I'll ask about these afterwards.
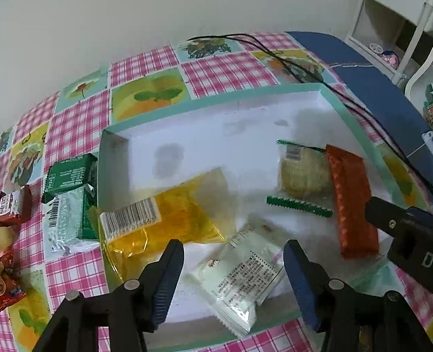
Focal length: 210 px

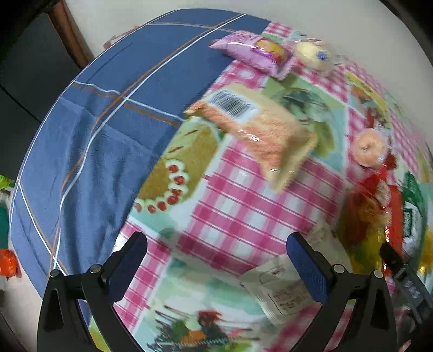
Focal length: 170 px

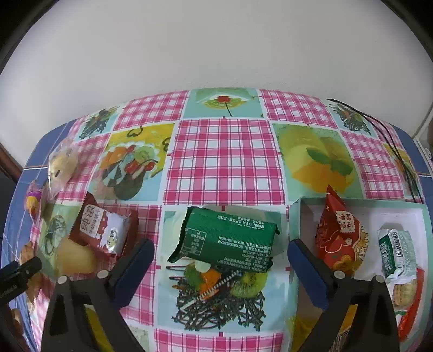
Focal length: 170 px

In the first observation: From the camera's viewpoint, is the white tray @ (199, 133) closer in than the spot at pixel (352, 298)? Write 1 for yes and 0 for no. 0
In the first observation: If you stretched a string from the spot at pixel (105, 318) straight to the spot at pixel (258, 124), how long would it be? 9.3 in
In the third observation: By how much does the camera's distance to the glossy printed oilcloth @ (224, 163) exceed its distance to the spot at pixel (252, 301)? 2.3 in
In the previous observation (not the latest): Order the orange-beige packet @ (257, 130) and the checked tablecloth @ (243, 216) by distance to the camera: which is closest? The orange-beige packet
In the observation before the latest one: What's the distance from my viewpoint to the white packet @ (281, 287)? 4.3 in
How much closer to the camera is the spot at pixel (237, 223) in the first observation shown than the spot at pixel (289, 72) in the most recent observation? 1.5 in
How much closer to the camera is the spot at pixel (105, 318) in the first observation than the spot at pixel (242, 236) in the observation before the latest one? 2.4 in
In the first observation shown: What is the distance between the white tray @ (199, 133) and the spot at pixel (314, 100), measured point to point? 6.5 in
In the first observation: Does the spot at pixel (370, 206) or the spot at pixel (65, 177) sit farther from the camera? The spot at pixel (65, 177)
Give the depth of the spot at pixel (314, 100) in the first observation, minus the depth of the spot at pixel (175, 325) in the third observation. 6.0 in
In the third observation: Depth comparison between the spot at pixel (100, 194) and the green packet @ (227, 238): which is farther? The spot at pixel (100, 194)
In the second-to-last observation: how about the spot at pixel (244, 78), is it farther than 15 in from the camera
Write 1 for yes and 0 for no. 0
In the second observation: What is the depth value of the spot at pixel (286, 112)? 4.1 in
